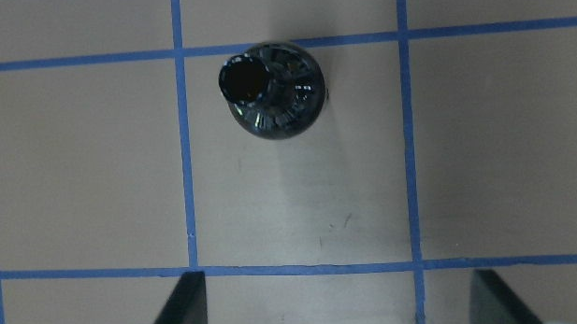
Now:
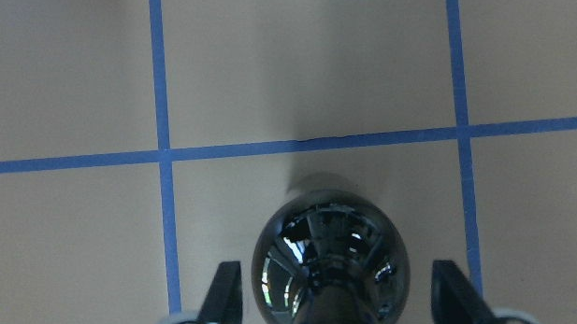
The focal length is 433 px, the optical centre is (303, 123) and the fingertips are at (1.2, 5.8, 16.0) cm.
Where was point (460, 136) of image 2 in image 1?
[400, 39]
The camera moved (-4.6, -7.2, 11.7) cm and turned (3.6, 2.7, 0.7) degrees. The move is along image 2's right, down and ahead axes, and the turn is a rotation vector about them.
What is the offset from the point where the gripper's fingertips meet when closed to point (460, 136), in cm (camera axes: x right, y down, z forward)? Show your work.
Match in image 1: (400, 39)
Lens distortion: small
With the camera's turn undone = (400, 39) rotated by (-3.6, -2.7, -0.7) degrees = (377, 67)
Disparity in x = 377 − 460 = -83 px
Pixels from centre = 377 − 303 = 74 px
Depth = (focal length × move right − pixels from centre × move ahead) / disparity = (433 × (-4.6) − 74 × 11.7) / (-83) = (-1991.8 − 865.8) / (-83) = -2857.6 / (-83) = 34.4 cm
Right of the camera = (x − centre x) × depth / focal length = (460 − 303) × 34.4 / 433 = 12.5 cm
Down from the camera = (y − centre y) × depth / focal length = (136 − 123) × 34.4 / 433 = 1.0 cm
Offset = (right, down, depth) − fingertips = (12.5, 1.0, 34.4) − (1.2, 5.8, 16.0) = (11.3, -4.8, 18.4) cm
Between the fingers? no
